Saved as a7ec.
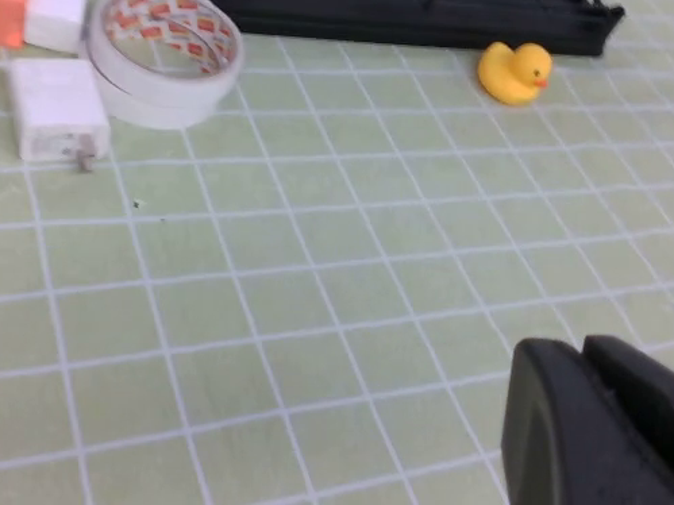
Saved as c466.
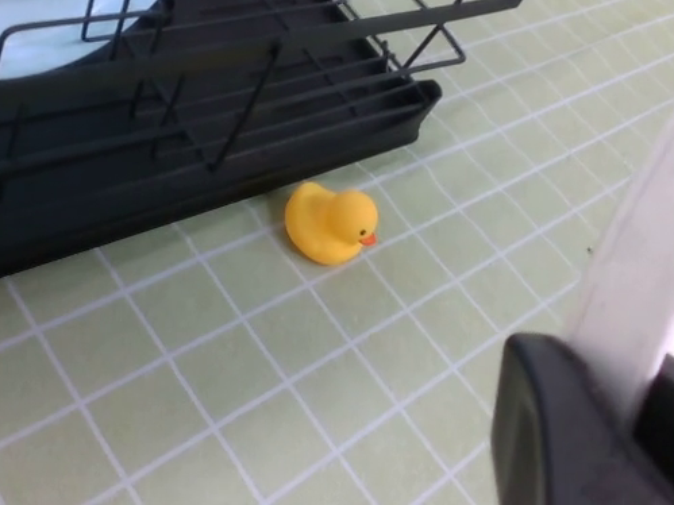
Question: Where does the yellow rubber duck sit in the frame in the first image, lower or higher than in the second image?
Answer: higher

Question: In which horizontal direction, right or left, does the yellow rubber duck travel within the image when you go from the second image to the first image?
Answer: right

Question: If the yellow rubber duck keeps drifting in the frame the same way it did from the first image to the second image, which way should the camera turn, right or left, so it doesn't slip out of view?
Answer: left

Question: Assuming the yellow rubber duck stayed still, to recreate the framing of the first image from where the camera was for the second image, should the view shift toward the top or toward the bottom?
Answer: toward the bottom

